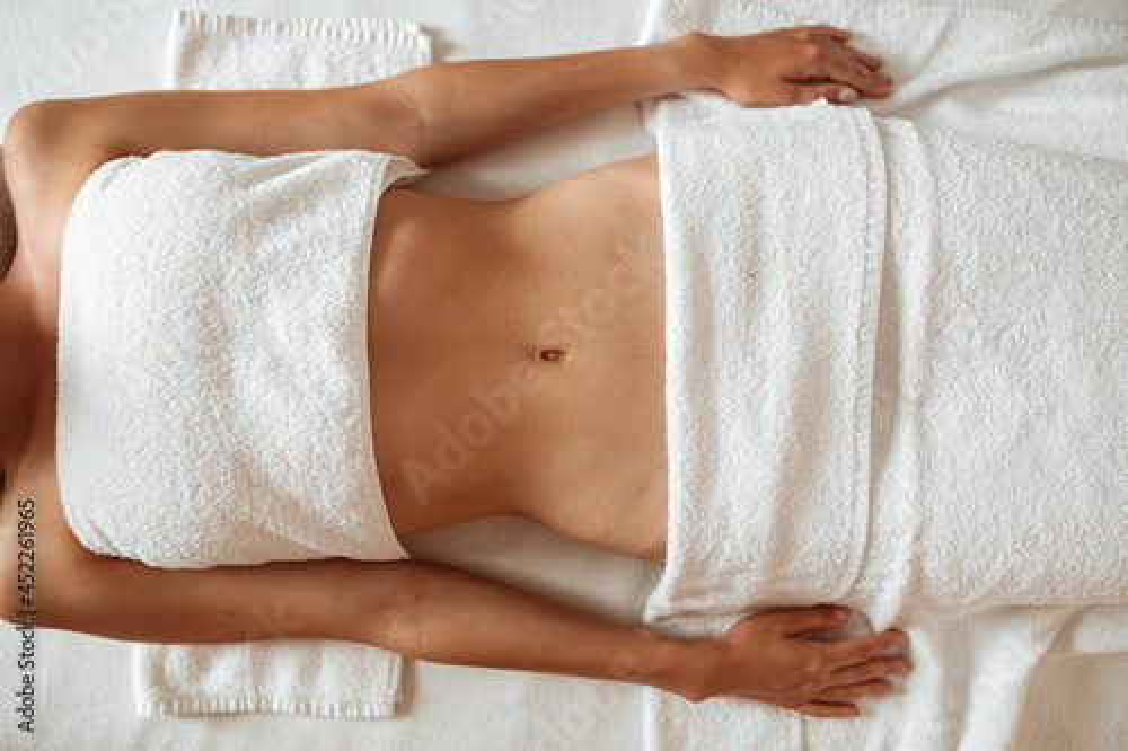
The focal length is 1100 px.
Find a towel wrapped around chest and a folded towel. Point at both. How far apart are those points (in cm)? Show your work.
Towel wrapped around chest: at (222, 359), depth ≈ 85.5 cm
Folded towel: at (276, 661), depth ≈ 99.5 cm
Gap in the image plane ≈ 27.2 cm
Depth gap = 99.5 - 85.5 = 14.0 cm
Total distance = √(gap in the image plane² + depth gap²) = √(27.2² + 14.0²) = 30.6 cm
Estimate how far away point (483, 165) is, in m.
1.03
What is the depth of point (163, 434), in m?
0.85
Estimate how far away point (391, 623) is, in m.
0.94
